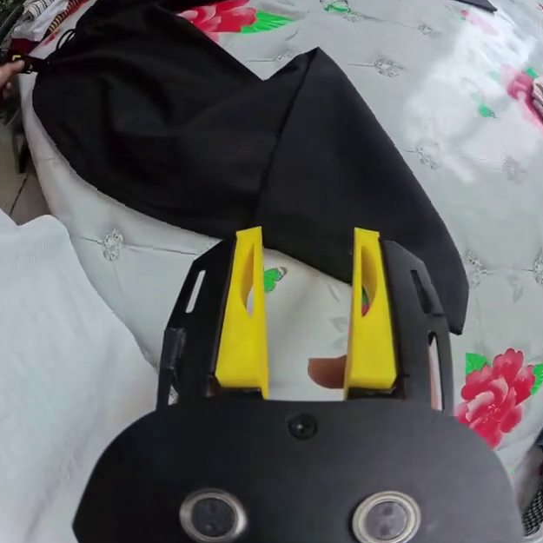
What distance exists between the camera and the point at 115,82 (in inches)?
8.47

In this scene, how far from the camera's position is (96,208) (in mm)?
230

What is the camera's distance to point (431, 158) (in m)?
0.185

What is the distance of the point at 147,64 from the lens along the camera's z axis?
0.674ft

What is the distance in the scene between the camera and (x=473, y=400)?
0.576ft

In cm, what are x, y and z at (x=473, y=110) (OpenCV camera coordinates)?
(23.4, -17.8, 17.6)

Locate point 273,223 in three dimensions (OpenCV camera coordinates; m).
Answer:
(0.001, -0.040, 0.200)

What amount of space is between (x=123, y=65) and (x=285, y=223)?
29.7cm

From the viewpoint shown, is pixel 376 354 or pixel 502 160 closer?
pixel 376 354

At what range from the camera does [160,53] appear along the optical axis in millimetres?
208

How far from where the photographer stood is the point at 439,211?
18.5 cm

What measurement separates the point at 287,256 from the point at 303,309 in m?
0.046

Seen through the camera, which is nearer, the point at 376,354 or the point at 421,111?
the point at 376,354

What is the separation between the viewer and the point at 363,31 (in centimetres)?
19.5

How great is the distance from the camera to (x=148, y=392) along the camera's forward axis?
203mm

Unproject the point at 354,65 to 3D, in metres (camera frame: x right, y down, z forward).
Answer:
(0.088, -0.226, 0.196)

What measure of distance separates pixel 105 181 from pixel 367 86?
30.1 centimetres

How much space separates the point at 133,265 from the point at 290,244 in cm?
15.3

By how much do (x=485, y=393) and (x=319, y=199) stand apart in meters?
0.262

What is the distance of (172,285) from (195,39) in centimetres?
29.1
